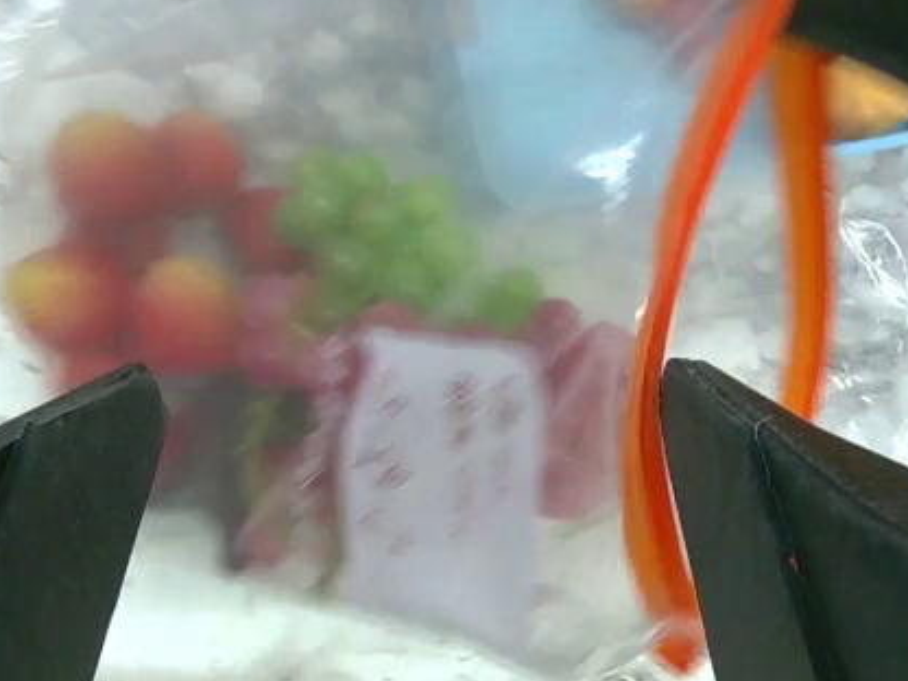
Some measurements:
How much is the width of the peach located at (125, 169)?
About 4.5 centimeters

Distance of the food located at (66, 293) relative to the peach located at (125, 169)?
About 5.4 centimeters

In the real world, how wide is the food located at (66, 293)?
About 5.0 centimeters

